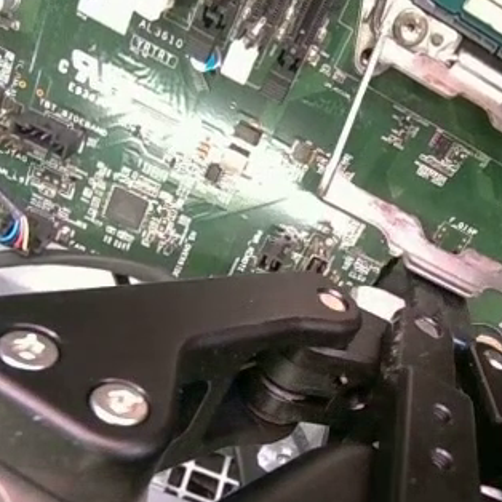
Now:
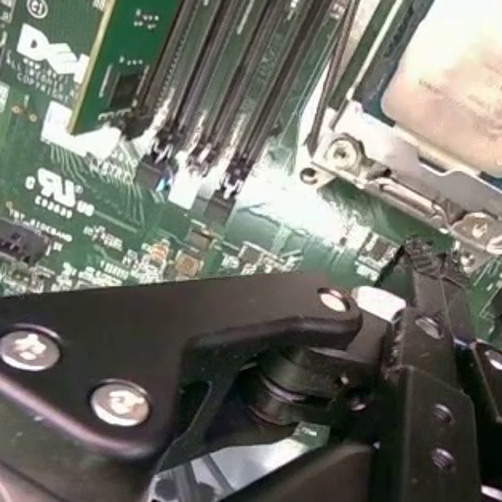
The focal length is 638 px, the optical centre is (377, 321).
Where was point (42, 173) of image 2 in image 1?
[77, 55]
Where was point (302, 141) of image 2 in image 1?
[365, 17]
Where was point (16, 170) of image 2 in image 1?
[48, 52]
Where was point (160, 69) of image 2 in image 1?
out of view
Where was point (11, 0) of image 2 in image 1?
out of view
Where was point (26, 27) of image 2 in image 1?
out of view
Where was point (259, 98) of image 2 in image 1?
out of view
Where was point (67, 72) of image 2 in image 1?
out of view
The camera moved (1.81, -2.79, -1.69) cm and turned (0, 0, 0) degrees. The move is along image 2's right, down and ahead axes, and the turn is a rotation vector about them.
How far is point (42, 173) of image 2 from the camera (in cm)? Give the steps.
Match in image 1: (77, 55)
Lens distortion: small
Without the rotation = (77, 55) rotated by (0, 0, 0) degrees = (77, 55)
Shift in y = 55 - 173 = -118 px
Pixels from centre = 55 - 321 = -266 px
Depth = (focal length * move down - pixels from centre * move ahead) / shift = (638 * (-2.79) - (-266) * (-1.69)) / (-118) = (-1780.02 - 449.54) / (-118) = -2229.56 / (-118) = 18.9 cm
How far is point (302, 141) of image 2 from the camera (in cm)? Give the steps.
Match in image 1: (365, 17)
Lens distortion: small
Without the rotation = (365, 17) rotated by (0, 0, 0) degrees = (365, 17)
Shift in y = 17 - 141 = -124 px
Pixels from centre = 17 - 321 = -304 px
Depth = (focal length * move down - pixels from centre * move ahead) / shift = (638 * (-2.79) - (-304) * (-1.69)) / (-124) = (-1780.02 - 513.76) / (-124) = -2293.78 / (-124) = 18.5 cm
